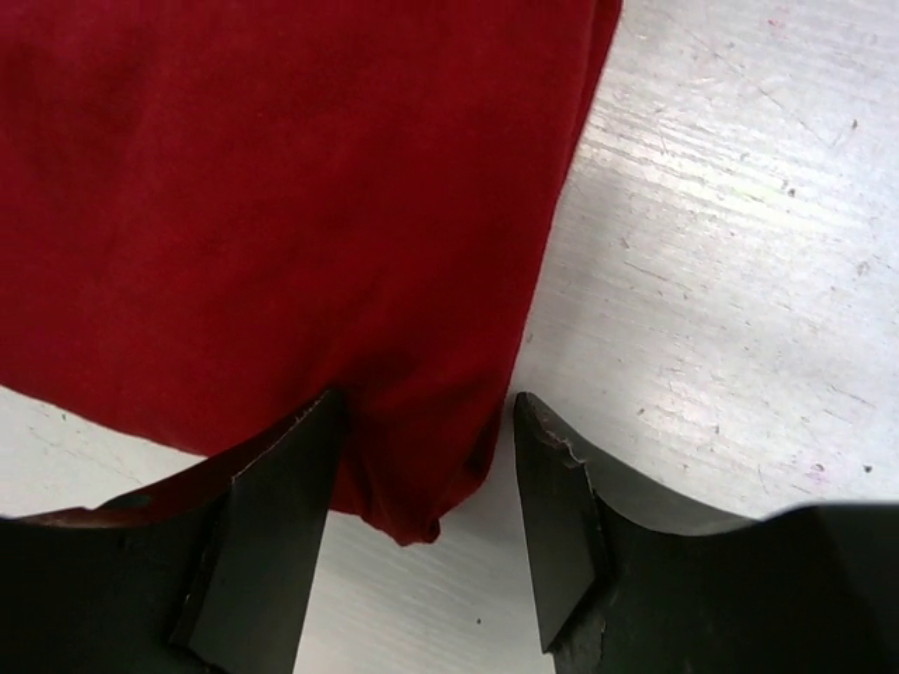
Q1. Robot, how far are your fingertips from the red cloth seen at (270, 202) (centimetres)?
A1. 6.8 cm.

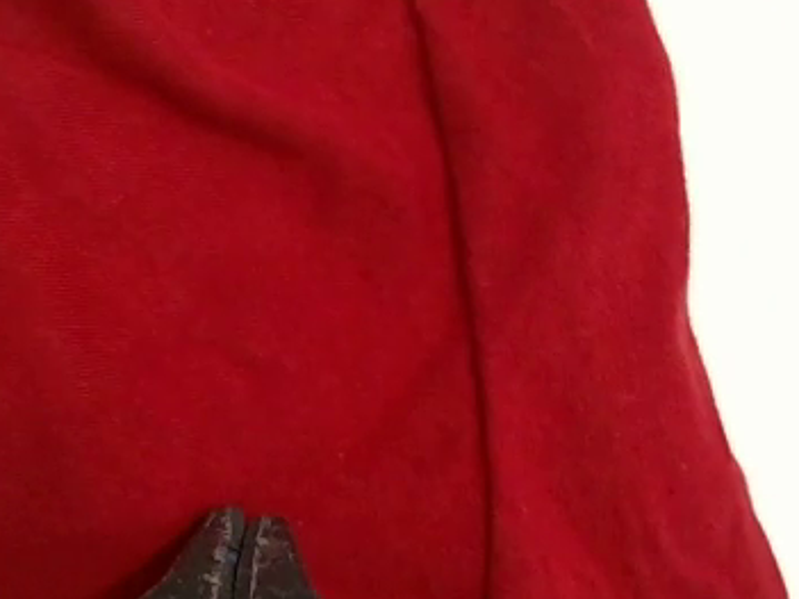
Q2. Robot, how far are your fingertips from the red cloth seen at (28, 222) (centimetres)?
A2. 6.2 cm.

